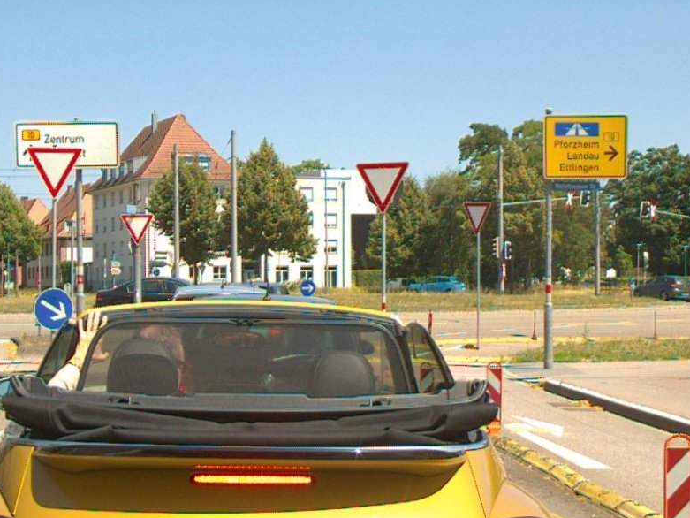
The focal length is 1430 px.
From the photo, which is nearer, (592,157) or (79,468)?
(79,468)

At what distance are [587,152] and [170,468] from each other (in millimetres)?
23330

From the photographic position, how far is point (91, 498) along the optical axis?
3404mm

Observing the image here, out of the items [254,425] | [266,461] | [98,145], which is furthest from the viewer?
[98,145]

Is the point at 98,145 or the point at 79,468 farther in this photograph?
the point at 98,145

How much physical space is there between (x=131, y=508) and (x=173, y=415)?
0.41 meters

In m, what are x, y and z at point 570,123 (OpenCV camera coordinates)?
(4.05, -2.33, 26.11)

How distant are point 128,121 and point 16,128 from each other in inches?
79.4

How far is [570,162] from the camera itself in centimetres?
2610

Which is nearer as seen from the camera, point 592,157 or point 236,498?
point 236,498

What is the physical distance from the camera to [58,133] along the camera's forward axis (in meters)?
25.1

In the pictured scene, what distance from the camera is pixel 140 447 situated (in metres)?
3.61

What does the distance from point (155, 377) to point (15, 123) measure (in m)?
21.0

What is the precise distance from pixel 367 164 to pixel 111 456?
1840cm

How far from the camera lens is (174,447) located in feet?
11.4

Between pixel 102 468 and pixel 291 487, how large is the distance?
464mm

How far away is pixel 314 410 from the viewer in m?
3.79

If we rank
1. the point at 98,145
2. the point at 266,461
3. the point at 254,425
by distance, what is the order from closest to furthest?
1. the point at 266,461
2. the point at 254,425
3. the point at 98,145

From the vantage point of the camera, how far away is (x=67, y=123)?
2518cm

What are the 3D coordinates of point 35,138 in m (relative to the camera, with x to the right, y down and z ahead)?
(-5.49, -2.05, 25.08)

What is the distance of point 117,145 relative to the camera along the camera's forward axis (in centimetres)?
2542

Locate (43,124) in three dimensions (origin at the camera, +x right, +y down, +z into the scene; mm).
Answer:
(-5372, -2285, 25142)

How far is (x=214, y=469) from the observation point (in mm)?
3393
